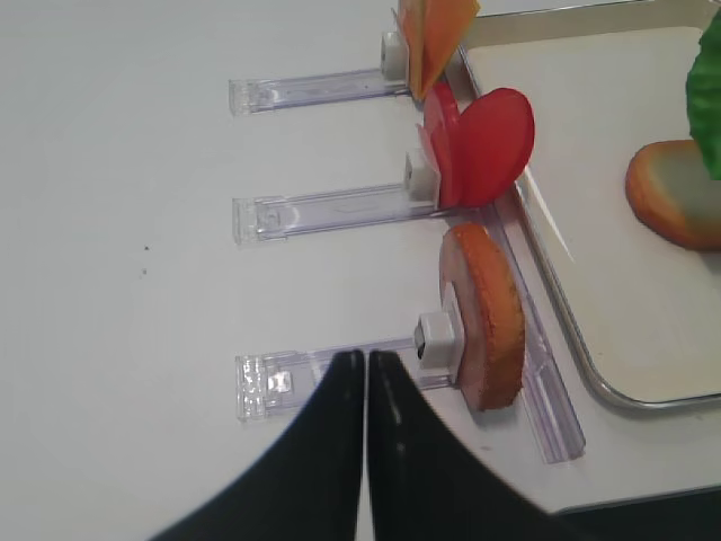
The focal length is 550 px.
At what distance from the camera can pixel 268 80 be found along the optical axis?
453 mm

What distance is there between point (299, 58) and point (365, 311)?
0.786ft

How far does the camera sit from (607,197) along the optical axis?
15.49 inches

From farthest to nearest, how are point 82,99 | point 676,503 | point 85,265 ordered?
point 82,99 → point 85,265 → point 676,503

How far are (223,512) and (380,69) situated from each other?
42.7 centimetres

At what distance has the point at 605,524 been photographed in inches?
11.64

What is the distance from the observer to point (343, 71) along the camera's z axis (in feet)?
1.519

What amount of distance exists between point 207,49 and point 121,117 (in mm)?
98

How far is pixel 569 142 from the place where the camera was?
0.417 metres

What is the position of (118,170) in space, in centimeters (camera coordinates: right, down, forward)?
(-17.6, -5.4, 40.2)

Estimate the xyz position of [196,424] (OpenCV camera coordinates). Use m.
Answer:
(-0.094, 0.102, 0.317)

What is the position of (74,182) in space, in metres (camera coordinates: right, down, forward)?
(-0.204, -0.045, 0.397)

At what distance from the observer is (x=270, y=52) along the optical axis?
47.2 centimetres

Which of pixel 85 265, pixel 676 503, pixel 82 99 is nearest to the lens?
pixel 676 503

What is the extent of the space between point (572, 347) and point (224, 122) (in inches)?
11.70

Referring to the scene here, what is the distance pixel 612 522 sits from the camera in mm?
296

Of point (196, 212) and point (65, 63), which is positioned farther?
point (65, 63)

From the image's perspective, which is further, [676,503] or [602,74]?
[602,74]

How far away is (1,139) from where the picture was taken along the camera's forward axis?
1.358ft

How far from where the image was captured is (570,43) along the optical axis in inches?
18.71

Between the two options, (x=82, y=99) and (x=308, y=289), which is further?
(x=82, y=99)

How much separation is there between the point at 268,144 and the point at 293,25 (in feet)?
0.458

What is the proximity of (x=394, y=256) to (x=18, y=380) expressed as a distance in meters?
0.239
